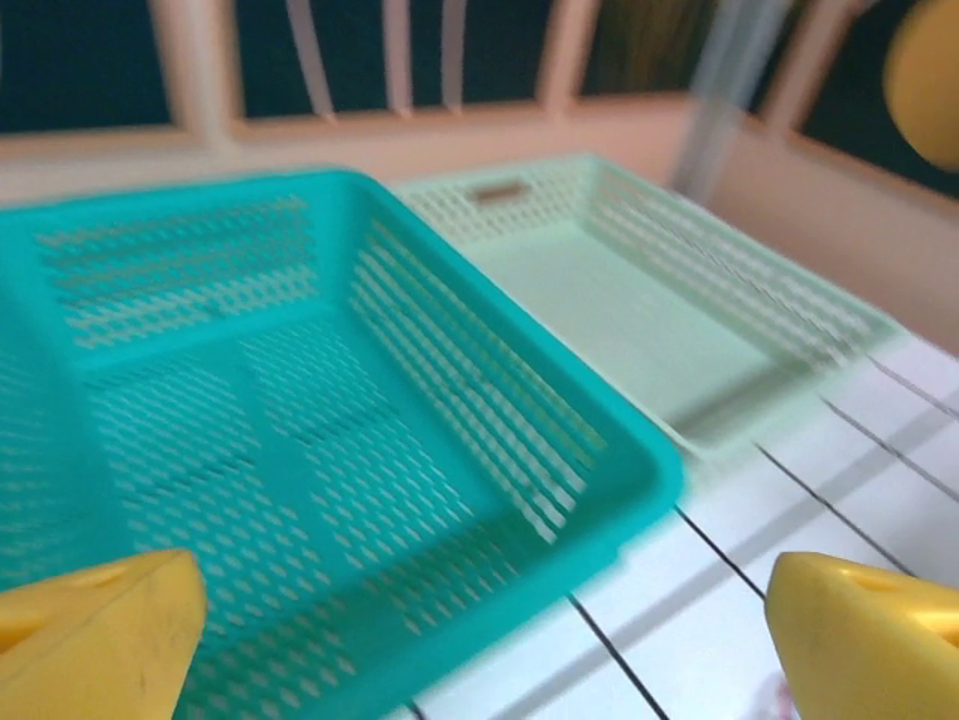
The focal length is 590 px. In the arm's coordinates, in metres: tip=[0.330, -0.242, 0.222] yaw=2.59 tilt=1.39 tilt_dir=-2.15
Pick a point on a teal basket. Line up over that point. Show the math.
Teal basket: pixel (450, 405)
Spot straight below the gripper: below the picture
Gap right in the picture ≈ 0.005 m
Gap up in the picture ≈ 0.233 m
Picture right, in the arm's axes = (cos(yaw), sin(yaw)) = (cos(2.59), sin(2.59)) = (-0.852, 0.524)
Picture up, in the arm's axes = (-sin(yaw), cos(yaw)) = (-0.524, -0.852)
Move = gap right × picture right + gap up × picture up = 0.005 × (-0.852, 0.524) + 0.233 × (-0.524, -0.852) = (-0.126, -0.196) m
Target = tip + move = (0.330, -0.242) + (-0.126, -0.196) = (0.204, -0.438) m
Length of the move = √((-0.126)² + (-0.196)²) = 0.233 m
Already lined up (within 0.02 m)? 0.233 ≥ 0.02, so no
